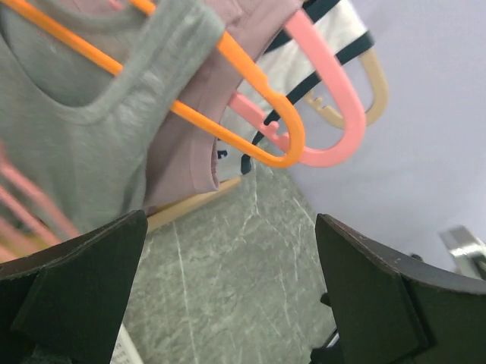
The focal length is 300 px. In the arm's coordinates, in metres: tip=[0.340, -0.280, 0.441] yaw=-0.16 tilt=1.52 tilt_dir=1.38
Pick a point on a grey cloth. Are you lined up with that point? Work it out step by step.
Grey cloth: at (78, 125)
Where the gripper would land if lowered straight down: (96, 336)
Offset right in the image ≈ -0.098 m
Offset up in the image ≈ 0.133 m
Image right, in the arm's axes = (cos(yaw), sin(yaw)) = (cos(-0.16), sin(-0.16)) = (0.987, -0.159)
Image up, in the arm's axes = (-sin(yaw), cos(yaw)) = (0.159, 0.987)
Move = offset right · image right + offset up · image up = -0.098 · (0.987, -0.159) + 0.133 · (0.159, 0.987) = (-0.076, 0.147) m
New position = tip + move = (0.340, -0.280) + (-0.076, 0.147) = (0.264, -0.133) m
Length of the move = √((-0.076)² + 0.147²) = 0.165 m
Lined up (within 0.02 m)? 0.165 ≥ 0.02, so no
